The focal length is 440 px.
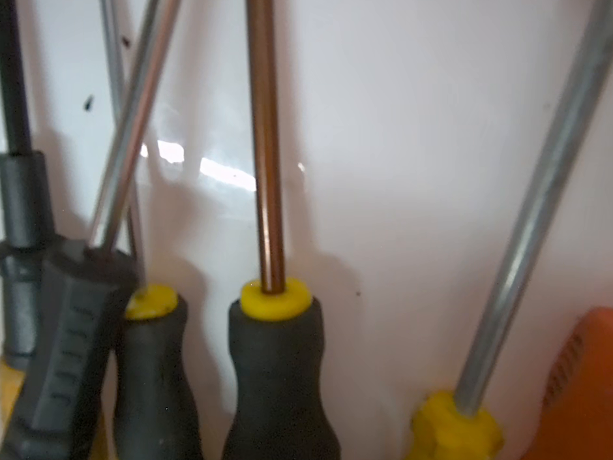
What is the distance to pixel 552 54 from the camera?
0.07 meters

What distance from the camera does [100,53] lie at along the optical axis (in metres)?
0.08

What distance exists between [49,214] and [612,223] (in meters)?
0.11

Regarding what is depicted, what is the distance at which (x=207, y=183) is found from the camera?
0.278ft

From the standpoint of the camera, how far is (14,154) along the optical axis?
3.15 inches

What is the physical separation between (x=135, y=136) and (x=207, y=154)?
1.4cm

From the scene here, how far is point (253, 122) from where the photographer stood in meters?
0.07

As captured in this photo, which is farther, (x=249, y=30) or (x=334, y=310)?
(x=334, y=310)

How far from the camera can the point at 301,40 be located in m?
0.08

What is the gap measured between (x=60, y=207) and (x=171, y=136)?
0.085 ft

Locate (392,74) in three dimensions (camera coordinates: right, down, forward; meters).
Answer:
(0.015, -0.025, 0.078)

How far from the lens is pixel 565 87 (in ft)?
0.25

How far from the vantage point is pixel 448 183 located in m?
0.08

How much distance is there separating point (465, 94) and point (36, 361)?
8.8 centimetres

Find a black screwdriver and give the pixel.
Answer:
(280, 383)

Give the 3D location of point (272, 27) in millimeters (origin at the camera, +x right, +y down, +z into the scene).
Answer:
(-6, -31, 73)
